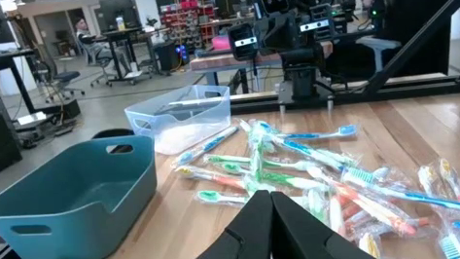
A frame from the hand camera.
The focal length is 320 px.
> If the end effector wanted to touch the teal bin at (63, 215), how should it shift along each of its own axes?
186 millimeters left, 104 millimeters down and 172 millimeters forward
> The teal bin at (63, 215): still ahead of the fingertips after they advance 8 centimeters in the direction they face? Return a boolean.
True
